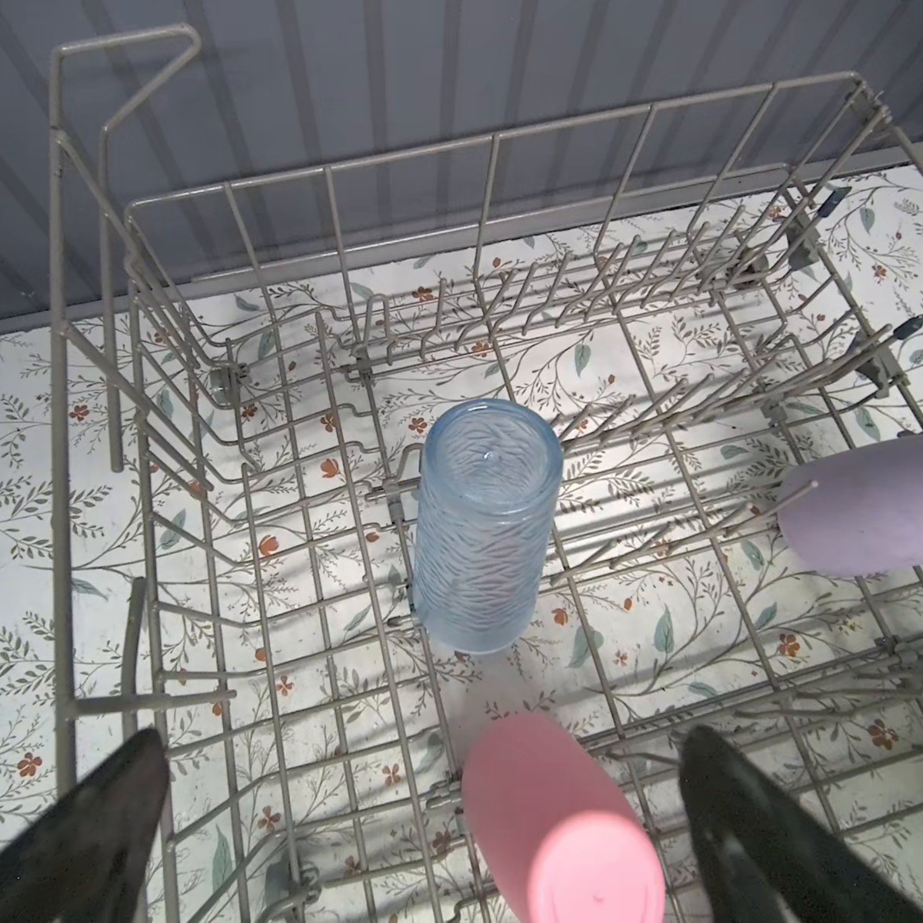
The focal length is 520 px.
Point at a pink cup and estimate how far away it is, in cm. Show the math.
Location: (552, 821)
Endpoints: (489, 864), (625, 799)
Apparent span = √((625 - 489)² + (864 - 799)²) = 151 px
Actual span ≈ 6.9 cm
Depth = focal length × actual span / apparent span = 520 × 6.9 / 151 = 23.8 cm
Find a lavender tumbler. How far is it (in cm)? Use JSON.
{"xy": [911, 501], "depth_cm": 28.1}
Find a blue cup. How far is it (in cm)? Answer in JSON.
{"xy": [491, 453], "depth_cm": 24.2}
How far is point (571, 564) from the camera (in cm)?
39.8
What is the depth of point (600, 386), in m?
0.45
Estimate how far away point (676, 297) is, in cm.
44.7
